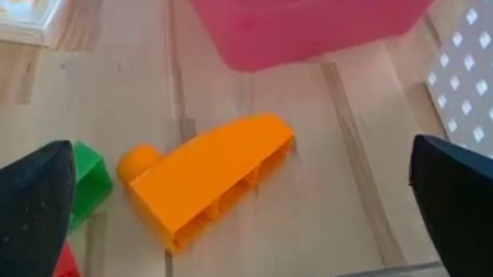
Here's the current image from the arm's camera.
If this photo were rotated 90 degrees counterclockwise, would the card pack be above or below the orange block at (x=211, y=176)? Answer: below
If a box is put right beside the orange block at (x=211, y=176) on its left-hand side in the picture, is it horizontally closer to the card pack than the orange block at (x=211, y=176) is? Answer: yes
